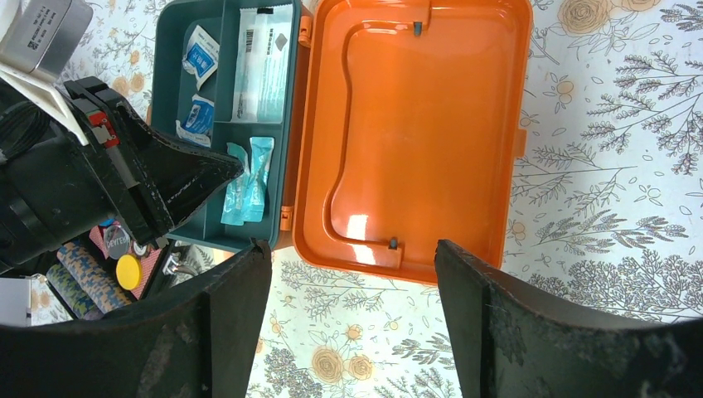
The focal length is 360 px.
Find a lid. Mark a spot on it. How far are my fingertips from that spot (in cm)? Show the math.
Where the fingertips would meet: at (352, 247), depth ≈ 14.9 cm
Lid: at (414, 124), depth ≈ 28.5 cm
Forward = object depth - fingertip depth = 28.5 - 14.9 = 13.6 cm
Right of the fingertips ≈ 4.8 cm
Down from the fingertips ≈ -8.0 cm
Total distance = sqrt(forward^2 + right^2 + down^2) = sqrt(13.6^2 + 4.8^2 + (-8.0)^2) = 16.5 cm
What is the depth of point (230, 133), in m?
0.32
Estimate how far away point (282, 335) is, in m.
0.44
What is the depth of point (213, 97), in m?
0.34
